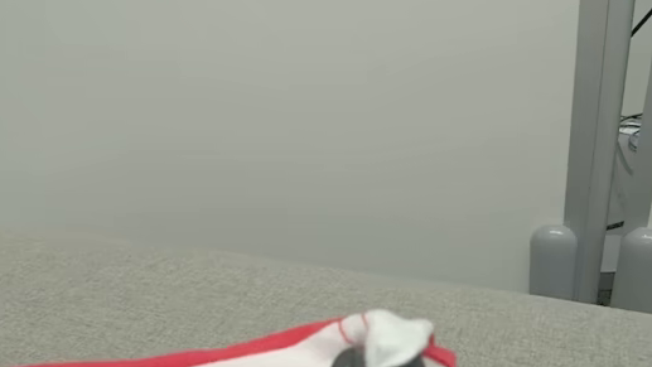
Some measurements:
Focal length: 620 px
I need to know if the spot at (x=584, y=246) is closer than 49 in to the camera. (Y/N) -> Y.
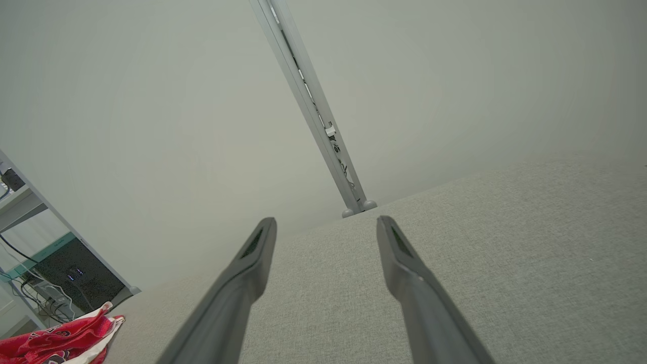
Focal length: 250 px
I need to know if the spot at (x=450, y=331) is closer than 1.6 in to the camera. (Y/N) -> N.
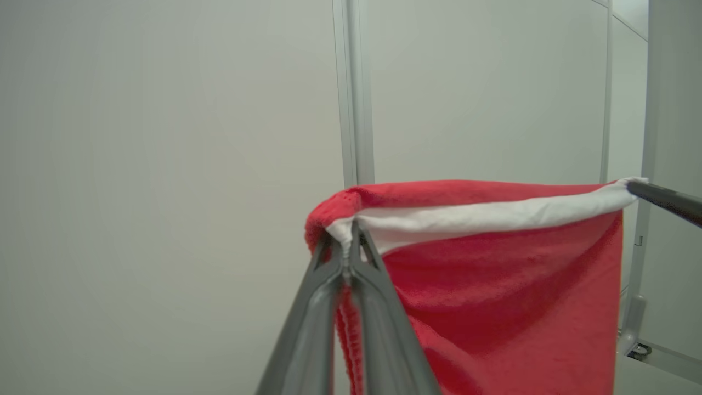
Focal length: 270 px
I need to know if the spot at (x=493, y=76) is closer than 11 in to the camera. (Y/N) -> N.
